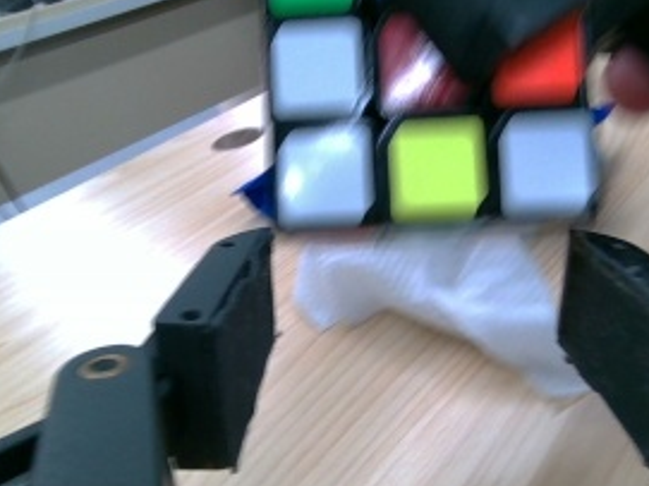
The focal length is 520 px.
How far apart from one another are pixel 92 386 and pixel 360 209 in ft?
0.179

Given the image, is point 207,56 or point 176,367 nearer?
point 176,367

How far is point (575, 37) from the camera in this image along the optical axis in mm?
86

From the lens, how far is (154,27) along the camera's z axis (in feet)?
5.120

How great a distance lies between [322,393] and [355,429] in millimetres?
24

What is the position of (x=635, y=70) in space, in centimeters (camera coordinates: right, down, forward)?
(8.2, -4.5, 13.1)

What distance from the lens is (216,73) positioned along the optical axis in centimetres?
172.1

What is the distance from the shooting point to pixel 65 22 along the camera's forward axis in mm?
1408

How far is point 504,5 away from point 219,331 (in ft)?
0.214

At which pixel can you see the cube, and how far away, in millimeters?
(434, 161), 97 millimeters

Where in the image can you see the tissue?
(434, 295)

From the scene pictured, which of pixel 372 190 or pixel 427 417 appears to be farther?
pixel 427 417

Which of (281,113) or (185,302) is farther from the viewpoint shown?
(281,113)

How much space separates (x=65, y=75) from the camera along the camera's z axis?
4.764ft

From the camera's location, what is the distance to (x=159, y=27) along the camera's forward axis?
156.6cm

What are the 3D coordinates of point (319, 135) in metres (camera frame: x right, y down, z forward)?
(-0.001, -0.021, 0.102)

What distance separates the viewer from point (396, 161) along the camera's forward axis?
99 millimetres

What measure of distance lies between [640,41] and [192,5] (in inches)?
66.56

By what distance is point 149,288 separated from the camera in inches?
12.50
